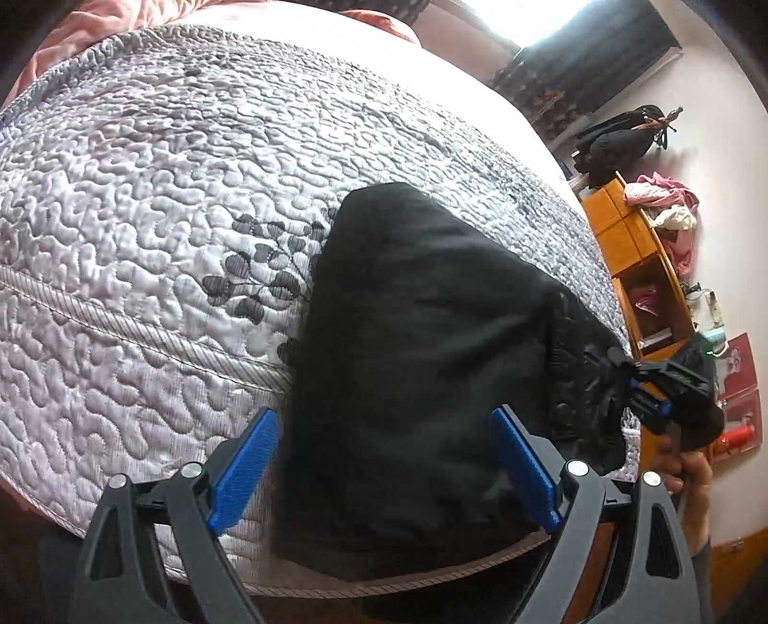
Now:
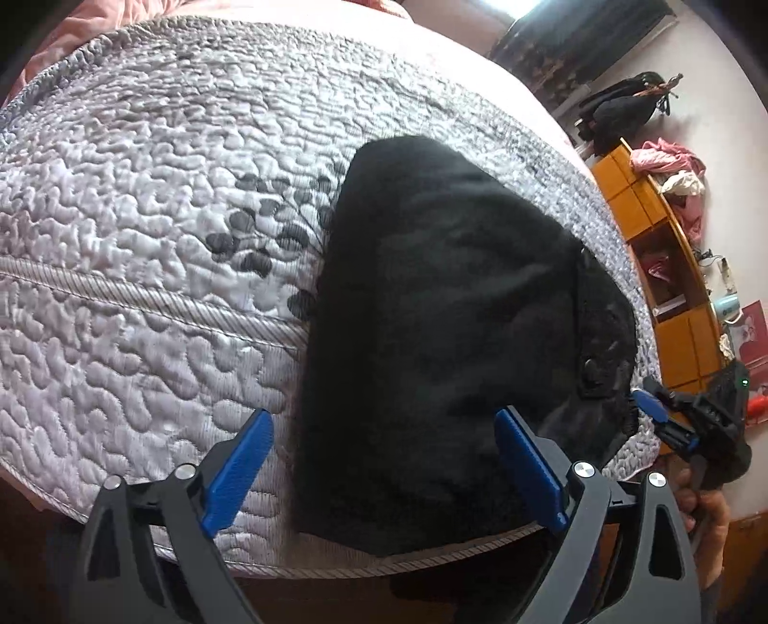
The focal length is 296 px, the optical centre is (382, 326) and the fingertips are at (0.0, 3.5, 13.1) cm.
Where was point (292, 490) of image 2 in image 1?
[274, 519]
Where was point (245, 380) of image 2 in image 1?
[236, 419]
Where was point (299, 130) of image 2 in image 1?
[297, 169]
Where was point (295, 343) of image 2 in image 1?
[283, 388]
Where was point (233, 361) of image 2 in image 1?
[225, 401]
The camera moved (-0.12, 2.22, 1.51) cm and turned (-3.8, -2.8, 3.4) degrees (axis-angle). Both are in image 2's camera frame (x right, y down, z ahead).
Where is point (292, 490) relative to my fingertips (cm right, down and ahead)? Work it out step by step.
Same point in image 1: (274, 519)
Lens distortion: too large to triangulate
Depth ≈ 15.1 cm
Right of the camera ≈ -5.4 cm
Down from the camera ≈ 9.8 cm
From the fingertips = (right, down, depth) − fingertips = (-5.4, 9.8, 15.1) − (0.0, 3.5, 13.1) = (-5.4, 6.3, 2.0) cm
Would closing now pinch that exact spot? no
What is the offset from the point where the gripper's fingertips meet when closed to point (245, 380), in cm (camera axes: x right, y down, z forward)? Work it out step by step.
Same point in image 1: (236, 419)
Lens distortion: too large to triangulate
Depth ≈ 16.1 cm
Right of the camera ≈ -8.2 cm
Down from the camera ≈ 3.2 cm
From the fingertips = (right, down, depth) − fingertips = (-8.2, 3.2, 16.1) − (0.0, 3.5, 13.1) = (-8.2, -0.3, 3.0) cm
Would closing now pinch that exact spot? no
